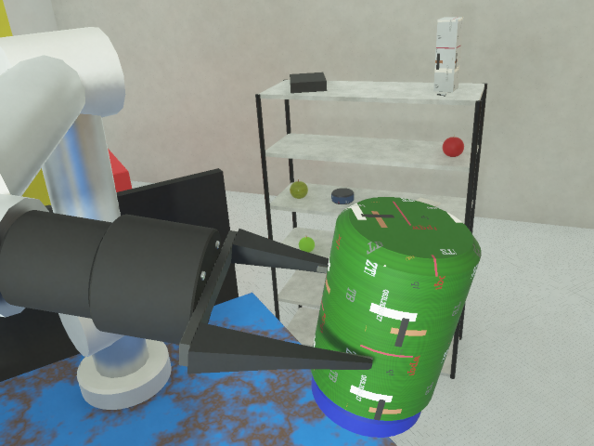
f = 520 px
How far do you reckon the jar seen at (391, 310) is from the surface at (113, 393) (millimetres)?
541
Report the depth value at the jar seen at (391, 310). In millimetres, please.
263
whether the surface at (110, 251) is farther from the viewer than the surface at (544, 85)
no
